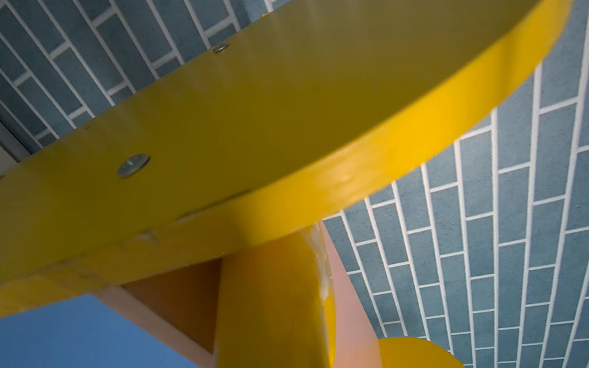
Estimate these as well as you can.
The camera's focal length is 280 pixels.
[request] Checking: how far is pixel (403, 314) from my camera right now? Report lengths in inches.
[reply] ~21.3 in
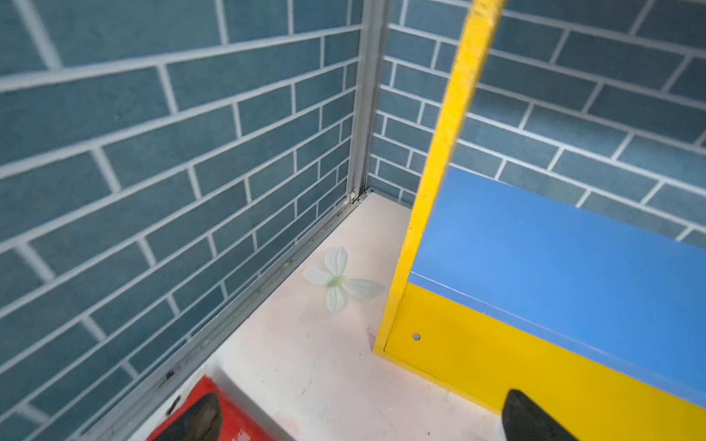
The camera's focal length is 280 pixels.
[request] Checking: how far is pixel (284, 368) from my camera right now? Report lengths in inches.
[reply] ~12.3 in
